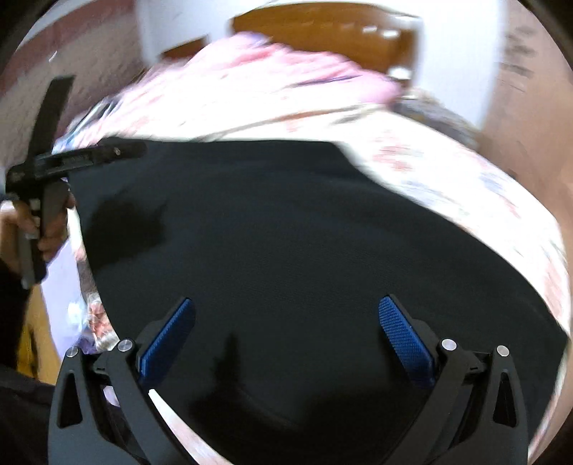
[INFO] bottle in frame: No
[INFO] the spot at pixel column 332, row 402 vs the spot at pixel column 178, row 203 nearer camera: The spot at pixel column 332, row 402
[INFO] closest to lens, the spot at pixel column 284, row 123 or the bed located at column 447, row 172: The bed located at column 447, row 172
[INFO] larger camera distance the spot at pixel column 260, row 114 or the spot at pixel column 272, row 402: The spot at pixel column 260, row 114
